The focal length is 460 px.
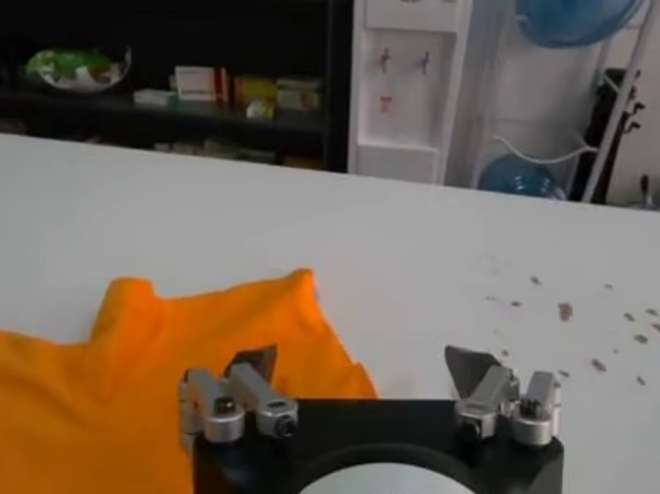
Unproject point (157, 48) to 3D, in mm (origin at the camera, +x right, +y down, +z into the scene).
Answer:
(-632, -727, 1701)

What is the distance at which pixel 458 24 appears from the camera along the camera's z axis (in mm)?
1147

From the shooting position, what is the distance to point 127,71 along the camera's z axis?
175.0 centimetres

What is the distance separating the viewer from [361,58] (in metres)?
1.240

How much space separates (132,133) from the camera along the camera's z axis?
6.212 feet

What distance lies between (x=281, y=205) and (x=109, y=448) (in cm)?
22.3

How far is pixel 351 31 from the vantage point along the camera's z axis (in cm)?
140.4

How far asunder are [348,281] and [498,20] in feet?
4.618

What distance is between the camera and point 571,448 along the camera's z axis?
203mm

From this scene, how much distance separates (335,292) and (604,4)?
108.8cm

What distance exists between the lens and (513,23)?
135.1 cm

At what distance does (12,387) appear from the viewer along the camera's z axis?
0.744 ft

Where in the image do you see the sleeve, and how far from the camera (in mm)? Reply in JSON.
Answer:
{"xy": [215, 332], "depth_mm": 259}

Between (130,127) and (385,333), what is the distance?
1899mm

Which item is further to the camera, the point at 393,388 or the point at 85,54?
the point at 85,54

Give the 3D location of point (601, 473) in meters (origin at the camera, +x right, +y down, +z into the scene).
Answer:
(0.116, 0.097, 0.194)

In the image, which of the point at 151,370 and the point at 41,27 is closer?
the point at 151,370

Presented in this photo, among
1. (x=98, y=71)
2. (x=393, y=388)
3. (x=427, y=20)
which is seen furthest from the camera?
(x=98, y=71)
